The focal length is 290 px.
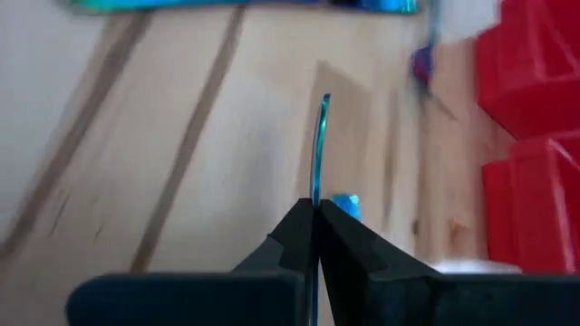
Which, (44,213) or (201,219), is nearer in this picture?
(44,213)

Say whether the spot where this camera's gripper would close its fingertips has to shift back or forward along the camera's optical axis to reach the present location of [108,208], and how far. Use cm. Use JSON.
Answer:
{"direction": "back", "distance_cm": 2.2}

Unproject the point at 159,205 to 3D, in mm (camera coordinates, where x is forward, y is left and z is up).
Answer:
(95, 42, -14)

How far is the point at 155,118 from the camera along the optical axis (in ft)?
0.33

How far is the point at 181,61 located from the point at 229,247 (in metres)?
0.07

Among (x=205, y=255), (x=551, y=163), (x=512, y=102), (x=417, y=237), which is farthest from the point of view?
(x=512, y=102)

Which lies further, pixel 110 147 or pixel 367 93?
pixel 367 93

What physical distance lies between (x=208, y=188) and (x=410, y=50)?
0.588 ft

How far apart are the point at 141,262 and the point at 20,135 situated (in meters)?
0.05

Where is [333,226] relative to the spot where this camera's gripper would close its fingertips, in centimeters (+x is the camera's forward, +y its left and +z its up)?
(-2.8, -0.2, 0.1)

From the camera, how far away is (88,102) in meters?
0.09

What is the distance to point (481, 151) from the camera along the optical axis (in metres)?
0.26

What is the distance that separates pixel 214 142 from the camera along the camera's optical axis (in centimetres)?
11.0

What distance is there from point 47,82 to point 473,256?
0.26m

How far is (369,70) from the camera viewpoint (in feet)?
0.58

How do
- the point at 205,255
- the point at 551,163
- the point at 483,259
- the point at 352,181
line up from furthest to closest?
the point at 483,259 > the point at 551,163 > the point at 352,181 > the point at 205,255

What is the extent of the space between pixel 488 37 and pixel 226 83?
0.27 meters

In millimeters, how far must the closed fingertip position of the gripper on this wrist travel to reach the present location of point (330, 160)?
41

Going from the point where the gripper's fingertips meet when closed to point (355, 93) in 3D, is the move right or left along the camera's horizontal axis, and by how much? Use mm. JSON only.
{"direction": "right", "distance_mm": 27}

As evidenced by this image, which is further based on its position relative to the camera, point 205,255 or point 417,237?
point 417,237

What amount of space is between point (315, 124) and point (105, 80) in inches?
3.42

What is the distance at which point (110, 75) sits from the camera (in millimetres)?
93

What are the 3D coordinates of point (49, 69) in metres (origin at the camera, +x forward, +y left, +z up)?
(0.084, 0.068, 0.026)

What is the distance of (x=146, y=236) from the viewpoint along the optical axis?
92 mm

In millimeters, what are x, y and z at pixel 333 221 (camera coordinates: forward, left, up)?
(84, -13, -17)

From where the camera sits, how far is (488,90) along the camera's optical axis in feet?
0.85

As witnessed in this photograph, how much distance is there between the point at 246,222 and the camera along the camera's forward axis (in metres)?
0.11
